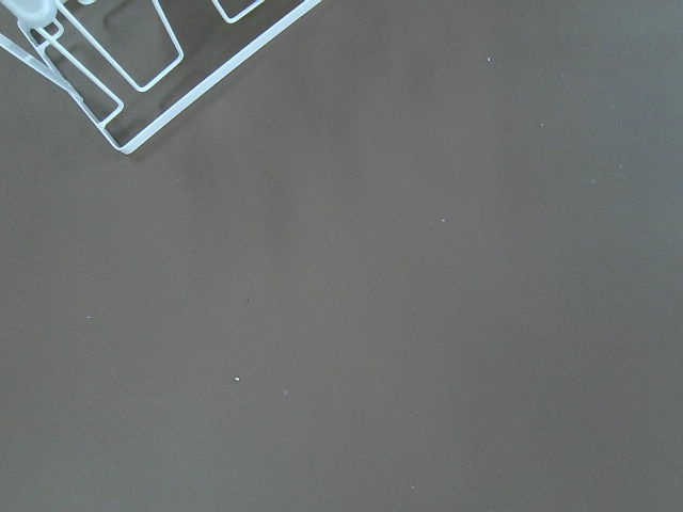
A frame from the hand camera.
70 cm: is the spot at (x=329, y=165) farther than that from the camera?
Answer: nope
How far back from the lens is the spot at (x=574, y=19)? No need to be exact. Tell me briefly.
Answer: Its depth is about 39 cm.
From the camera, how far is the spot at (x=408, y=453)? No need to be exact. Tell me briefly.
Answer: It's 38 cm away.
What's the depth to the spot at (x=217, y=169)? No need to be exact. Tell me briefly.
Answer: That's 39 cm.
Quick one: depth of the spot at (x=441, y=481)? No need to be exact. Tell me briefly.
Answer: Close to 38 cm.
